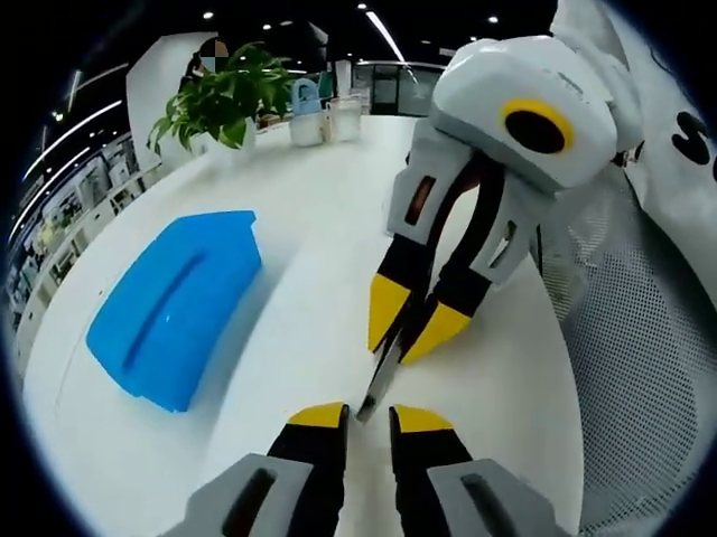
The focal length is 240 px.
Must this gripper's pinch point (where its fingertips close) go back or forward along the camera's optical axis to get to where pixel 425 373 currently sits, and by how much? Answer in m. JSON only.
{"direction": "forward", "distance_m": 0.026}

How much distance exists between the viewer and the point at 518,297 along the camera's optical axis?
18.3 cm

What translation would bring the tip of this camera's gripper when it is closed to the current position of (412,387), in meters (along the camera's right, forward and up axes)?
(0.022, 0.019, -0.003)

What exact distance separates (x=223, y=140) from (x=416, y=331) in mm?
568

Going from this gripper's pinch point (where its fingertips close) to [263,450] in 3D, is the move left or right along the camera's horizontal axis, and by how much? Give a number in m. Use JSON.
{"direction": "left", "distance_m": 0.066}

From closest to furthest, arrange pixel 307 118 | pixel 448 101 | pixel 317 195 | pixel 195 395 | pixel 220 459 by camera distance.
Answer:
pixel 448 101
pixel 220 459
pixel 195 395
pixel 317 195
pixel 307 118

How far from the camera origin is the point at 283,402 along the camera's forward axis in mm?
127

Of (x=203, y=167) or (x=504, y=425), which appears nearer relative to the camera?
(x=504, y=425)

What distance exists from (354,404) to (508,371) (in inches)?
4.17

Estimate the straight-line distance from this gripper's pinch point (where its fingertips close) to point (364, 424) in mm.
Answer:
22

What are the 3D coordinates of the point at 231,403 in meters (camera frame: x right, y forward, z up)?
(-0.092, 0.122, -0.076)

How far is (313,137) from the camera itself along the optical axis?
1.755 ft

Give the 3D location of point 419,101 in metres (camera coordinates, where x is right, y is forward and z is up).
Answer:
(1.120, 4.098, 4.302)

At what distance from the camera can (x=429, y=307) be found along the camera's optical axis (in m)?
0.129

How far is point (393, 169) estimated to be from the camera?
38.6cm

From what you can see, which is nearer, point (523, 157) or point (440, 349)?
point (523, 157)

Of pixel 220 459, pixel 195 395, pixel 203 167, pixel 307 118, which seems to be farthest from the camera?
pixel 203 167

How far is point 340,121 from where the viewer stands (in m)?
0.500

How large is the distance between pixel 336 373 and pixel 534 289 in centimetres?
19.4

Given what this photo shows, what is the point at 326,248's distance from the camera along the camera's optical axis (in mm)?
227

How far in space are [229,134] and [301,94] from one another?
0.764 feet

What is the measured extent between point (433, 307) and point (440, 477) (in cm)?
8.8

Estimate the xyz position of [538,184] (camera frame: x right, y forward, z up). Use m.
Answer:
(0.083, 0.087, 0.052)

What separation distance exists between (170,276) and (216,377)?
0.140 metres

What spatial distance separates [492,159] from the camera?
3.72 inches

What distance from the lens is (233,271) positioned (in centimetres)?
16.7
